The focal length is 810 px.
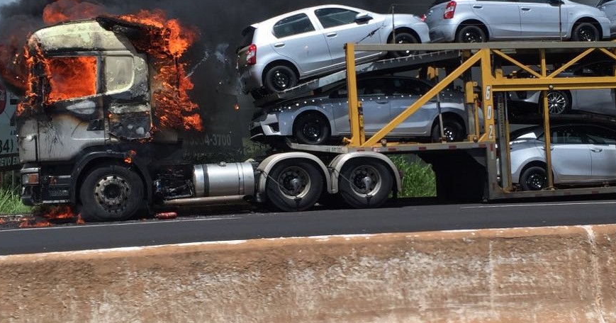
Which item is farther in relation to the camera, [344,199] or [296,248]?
[344,199]

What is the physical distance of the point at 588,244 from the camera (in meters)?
5.27

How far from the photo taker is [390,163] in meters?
14.2

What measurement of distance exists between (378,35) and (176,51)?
388 cm

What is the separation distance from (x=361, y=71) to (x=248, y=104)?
323 centimetres

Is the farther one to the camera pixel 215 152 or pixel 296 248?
pixel 215 152

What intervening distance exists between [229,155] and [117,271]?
33.6 ft

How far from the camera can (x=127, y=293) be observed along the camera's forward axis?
470cm

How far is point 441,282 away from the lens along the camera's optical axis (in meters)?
5.09

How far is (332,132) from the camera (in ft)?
48.2

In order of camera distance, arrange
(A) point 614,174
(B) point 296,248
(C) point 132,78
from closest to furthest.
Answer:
(B) point 296,248 < (C) point 132,78 < (A) point 614,174

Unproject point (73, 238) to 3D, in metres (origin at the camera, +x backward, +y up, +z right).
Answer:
(-11.02, -1.04, -3.17)

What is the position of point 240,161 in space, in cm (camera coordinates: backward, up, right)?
(-1433, 1, -119)

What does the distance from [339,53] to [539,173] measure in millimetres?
4495

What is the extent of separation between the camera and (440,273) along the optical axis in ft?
16.7

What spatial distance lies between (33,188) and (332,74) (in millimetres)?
5463

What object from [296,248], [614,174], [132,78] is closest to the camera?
[296,248]

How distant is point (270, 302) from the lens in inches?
191

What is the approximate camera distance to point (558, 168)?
50.4 feet

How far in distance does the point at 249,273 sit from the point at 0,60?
9.67m

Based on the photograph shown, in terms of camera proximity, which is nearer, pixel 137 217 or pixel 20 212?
pixel 137 217

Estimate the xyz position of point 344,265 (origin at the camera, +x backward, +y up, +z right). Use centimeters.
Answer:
(-498, -65, 22)

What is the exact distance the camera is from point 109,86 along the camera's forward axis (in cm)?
1283
